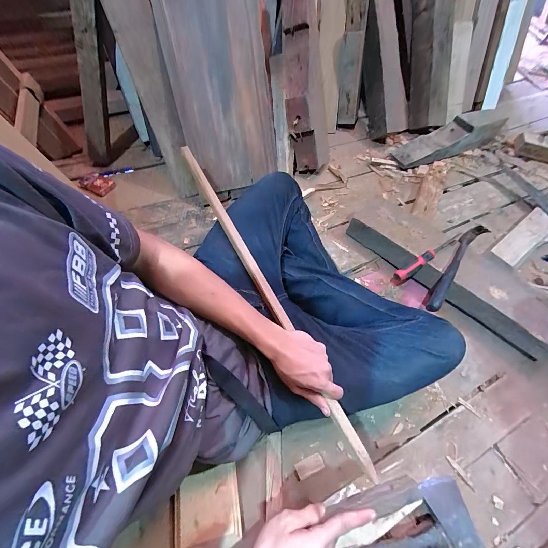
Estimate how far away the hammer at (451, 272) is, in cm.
66.3
